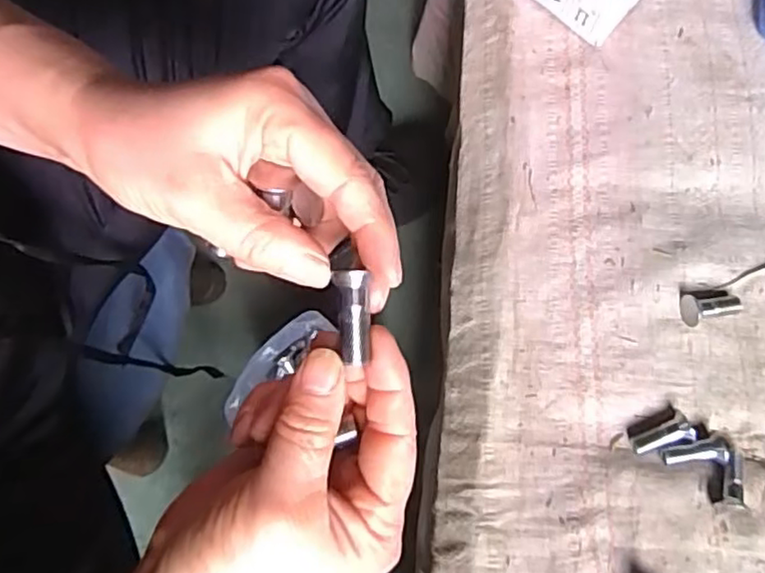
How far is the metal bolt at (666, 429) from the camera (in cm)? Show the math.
Edge pixels: (631, 447), (694, 429)
Real size ≈ 3.9 cm
Apparent size = √((694 − 631)² + (447 − 429)²) = 66 px
Focal length ≈ 650 px
Distance from the camera = focal length × real size ÷ apparent size = 650 × 3.9 ÷ 66 = 38.4 cm
